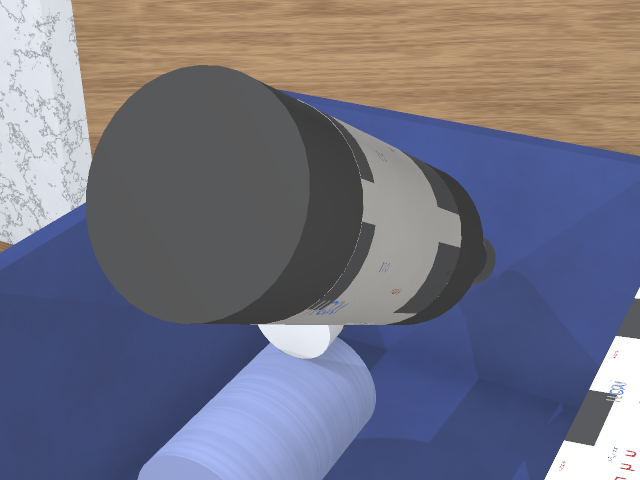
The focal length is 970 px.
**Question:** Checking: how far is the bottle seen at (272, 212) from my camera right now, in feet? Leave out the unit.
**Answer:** 0.9

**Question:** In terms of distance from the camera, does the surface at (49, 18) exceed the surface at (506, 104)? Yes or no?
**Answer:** no

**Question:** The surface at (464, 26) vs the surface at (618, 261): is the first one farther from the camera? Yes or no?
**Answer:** yes

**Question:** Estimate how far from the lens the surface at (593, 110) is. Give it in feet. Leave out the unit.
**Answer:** 10.7

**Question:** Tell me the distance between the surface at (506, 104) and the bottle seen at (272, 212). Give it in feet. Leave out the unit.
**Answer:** 10.1

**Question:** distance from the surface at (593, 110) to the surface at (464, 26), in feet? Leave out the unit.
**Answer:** 1.8

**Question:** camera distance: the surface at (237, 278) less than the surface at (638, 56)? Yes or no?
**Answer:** yes

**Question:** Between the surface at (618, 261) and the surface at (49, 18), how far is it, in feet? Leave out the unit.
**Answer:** 6.7

